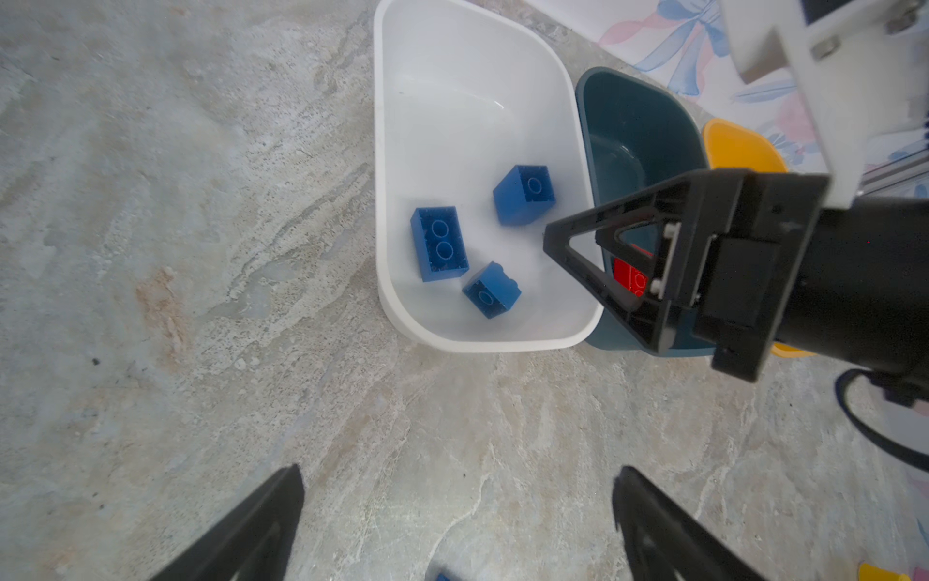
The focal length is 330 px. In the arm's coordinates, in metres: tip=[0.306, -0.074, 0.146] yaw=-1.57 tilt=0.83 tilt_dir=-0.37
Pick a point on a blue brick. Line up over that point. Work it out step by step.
Blue brick: pixel (491, 289)
Spot straight below the gripper: (378, 439)
Gap right in the image ~ 0.069 m
Gap up in the image ~ 0.094 m
Image right, in the arm's axes = (cos(yaw), sin(yaw)) = (cos(-1.57), sin(-1.57)) = (0.001, -1.000)
Image up, in the arm's axes = (-sin(yaw), cos(yaw)) = (1.000, 0.001)
Move = gap right * image right + gap up * image up = 0.069 * (0.001, -1.000) + 0.094 * (1.000, 0.001) = (0.094, -0.069) m
Goal = tip + move = (0.306, -0.074) + (0.094, -0.069) = (0.400, -0.143) m
Distance to move = sqrt(0.094**2 + (-0.069)**2) = 0.117 m
Already lined up (within 0.02 m)? 0.117 >= 0.02, so no
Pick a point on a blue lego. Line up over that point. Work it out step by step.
Blue lego: pixel (524, 194)
Spot straight below the gripper: (378, 439)
Gap right in the image ~ 0.093 m
Gap up in the image ~ 0.166 m
Image right, in the arm's axes = (cos(yaw), sin(yaw)) = (cos(-1.57), sin(-1.57)) = (0.001, -1.000)
Image up, in the arm's axes = (-sin(yaw), cos(yaw)) = (1.000, 0.001)
Move = gap right * image right + gap up * image up = 0.093 * (0.001, -1.000) + 0.166 * (1.000, 0.001) = (0.166, -0.093) m
Goal = tip + move = (0.306, -0.074) + (0.166, -0.093) = (0.472, -0.167) m
Distance to move = sqrt(0.166**2 + (-0.093)**2) = 0.190 m
Already lined up (within 0.02 m)? 0.190 >= 0.02, so no
